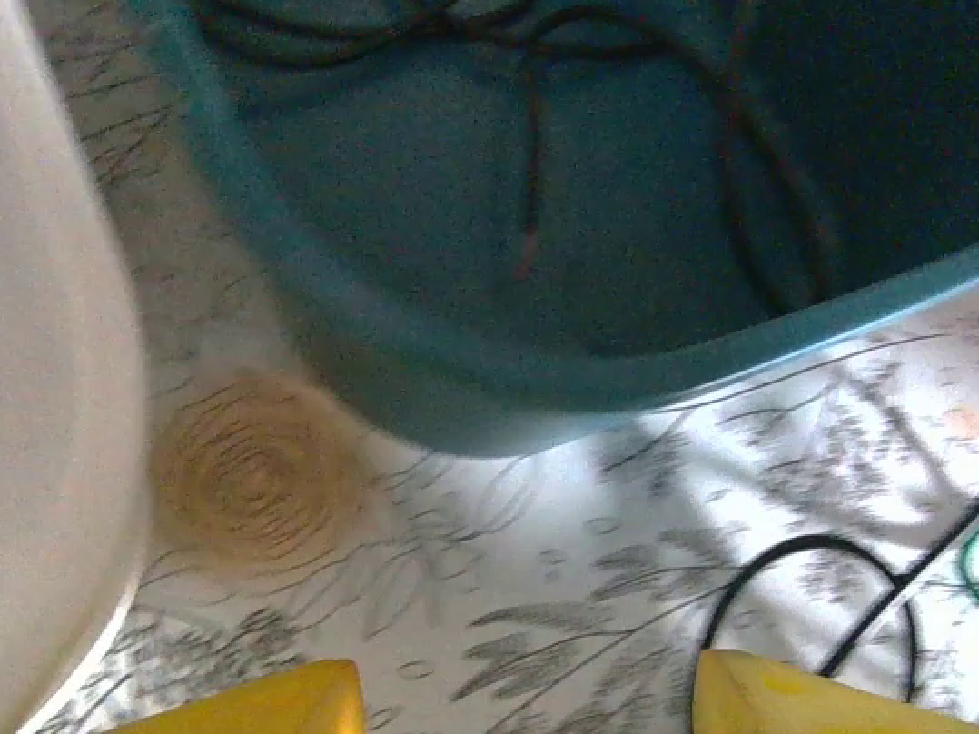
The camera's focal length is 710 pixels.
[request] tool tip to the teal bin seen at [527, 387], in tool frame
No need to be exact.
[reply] 0 cm to the left / 4 cm up / 1 cm forward
